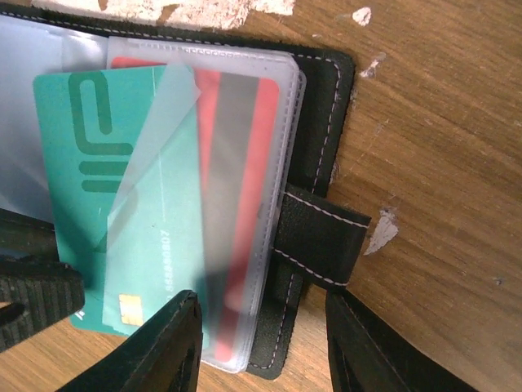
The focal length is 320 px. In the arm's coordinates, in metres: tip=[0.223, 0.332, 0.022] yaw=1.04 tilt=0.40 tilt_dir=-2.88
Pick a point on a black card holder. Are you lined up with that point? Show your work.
Black card holder: at (321, 259)
Going straight down, the gripper lands at: (263, 307)
Offset right in the image: about 0.017 m
Offset up in the image: about 0.018 m
Image right, in the arm's axes = (cos(yaw), sin(yaw)) = (cos(1.04), sin(1.04)) = (0.506, 0.862)
Image up, in the arm's axes = (-sin(yaw), cos(yaw)) = (-0.862, 0.506)
Move = offset right * image right + offset up * image up = 0.017 * (0.506, 0.862) + 0.018 * (-0.862, 0.506) = (-0.007, 0.024) m
Goal = tip + move = (0.223, 0.332) + (-0.007, 0.024) = (0.216, 0.356) m
Distance to move = sqrt((-0.007)^2 + 0.024^2) = 0.025 m
Lined up (within 0.02 m)? 0.025 >= 0.02, so no
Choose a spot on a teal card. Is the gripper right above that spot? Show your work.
Teal card: at (118, 128)
Going straight down, the gripper lands at: (263, 307)
Offset right in the image: about -0.043 m
Offset up in the image: about 0.053 m
Image right, in the arm's axes = (cos(yaw), sin(yaw)) = (cos(1.04), sin(1.04)) = (0.506, 0.862)
Image up, in the arm's axes = (-sin(yaw), cos(yaw)) = (-0.862, 0.506)
Move = offset right * image right + offset up * image up = -0.043 * (0.506, 0.862) + 0.053 * (-0.862, 0.506) = (-0.067, -0.010) m
Goal = tip + move = (0.223, 0.332) + (-0.067, -0.010) = (0.156, 0.322) m
Distance to move = sqrt((-0.067)^2 + (-0.010)^2) = 0.068 m
Lined up (within 0.02 m)? 0.068 >= 0.02, so no
